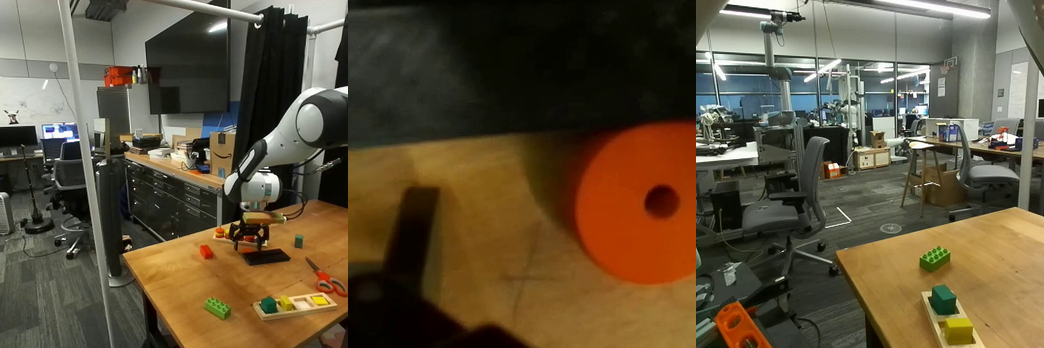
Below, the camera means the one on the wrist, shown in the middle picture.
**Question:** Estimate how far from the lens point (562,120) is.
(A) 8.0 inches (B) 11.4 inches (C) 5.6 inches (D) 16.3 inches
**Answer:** (C) 5.6 inches

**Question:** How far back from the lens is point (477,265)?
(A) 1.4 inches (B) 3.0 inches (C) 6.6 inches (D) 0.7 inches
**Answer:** (C) 6.6 inches

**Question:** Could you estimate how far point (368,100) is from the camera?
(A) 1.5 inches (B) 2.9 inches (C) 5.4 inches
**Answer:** (C) 5.4 inches

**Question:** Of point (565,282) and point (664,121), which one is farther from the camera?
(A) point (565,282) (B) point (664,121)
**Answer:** (A) point (565,282)

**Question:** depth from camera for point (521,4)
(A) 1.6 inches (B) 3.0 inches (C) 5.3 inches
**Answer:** (C) 5.3 inches

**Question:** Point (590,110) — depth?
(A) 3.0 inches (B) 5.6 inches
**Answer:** (B) 5.6 inches

